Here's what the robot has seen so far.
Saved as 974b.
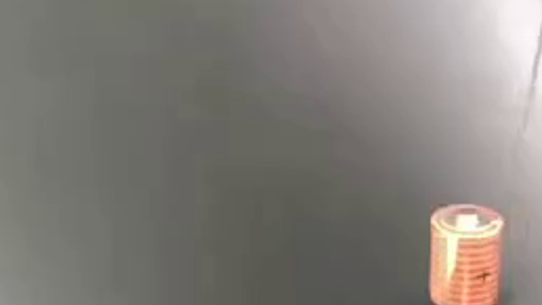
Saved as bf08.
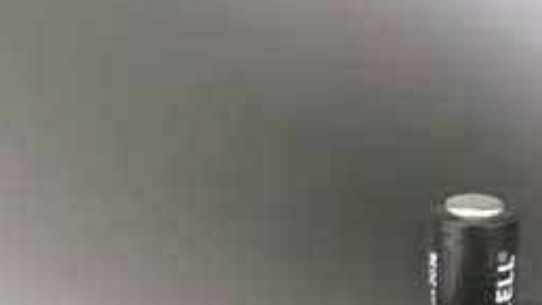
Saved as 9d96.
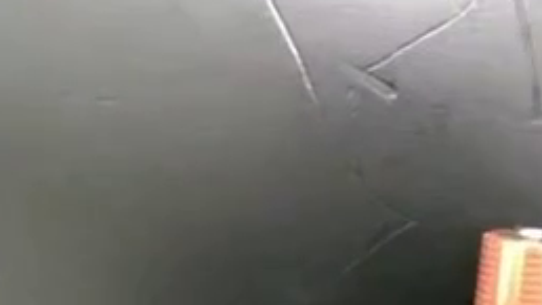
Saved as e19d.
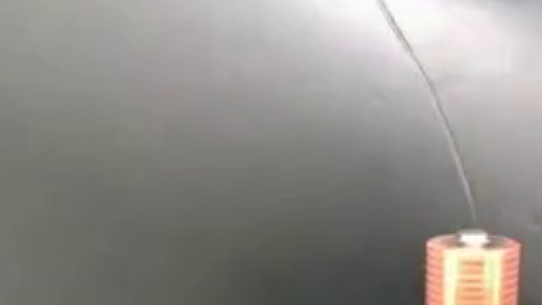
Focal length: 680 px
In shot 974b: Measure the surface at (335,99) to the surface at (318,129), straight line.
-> 11mm
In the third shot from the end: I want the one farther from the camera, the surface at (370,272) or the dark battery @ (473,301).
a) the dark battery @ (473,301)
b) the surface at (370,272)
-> b)
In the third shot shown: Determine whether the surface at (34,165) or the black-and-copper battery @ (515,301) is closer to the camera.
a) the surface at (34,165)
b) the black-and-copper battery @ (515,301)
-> b)
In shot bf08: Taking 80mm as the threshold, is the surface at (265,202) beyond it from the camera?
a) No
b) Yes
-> b)
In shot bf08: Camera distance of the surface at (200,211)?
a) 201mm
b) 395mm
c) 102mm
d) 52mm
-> a)
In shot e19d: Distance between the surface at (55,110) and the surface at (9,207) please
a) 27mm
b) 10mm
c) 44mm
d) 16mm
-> a)
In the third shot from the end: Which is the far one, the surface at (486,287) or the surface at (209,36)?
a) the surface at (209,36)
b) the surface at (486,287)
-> a)
